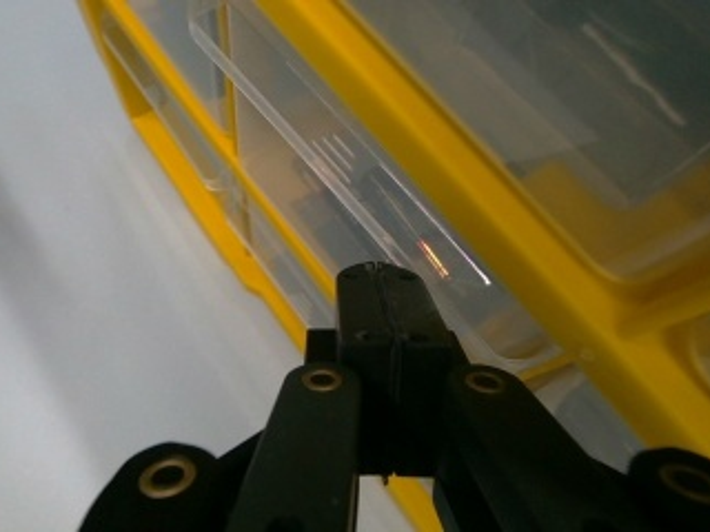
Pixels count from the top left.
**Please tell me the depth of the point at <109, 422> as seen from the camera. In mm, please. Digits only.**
253

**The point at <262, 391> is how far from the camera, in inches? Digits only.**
10.7

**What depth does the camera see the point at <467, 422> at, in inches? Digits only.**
2.7

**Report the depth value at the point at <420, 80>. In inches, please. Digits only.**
3.5

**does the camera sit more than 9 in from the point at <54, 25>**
Yep.

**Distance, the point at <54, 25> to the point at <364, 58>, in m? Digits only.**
0.378

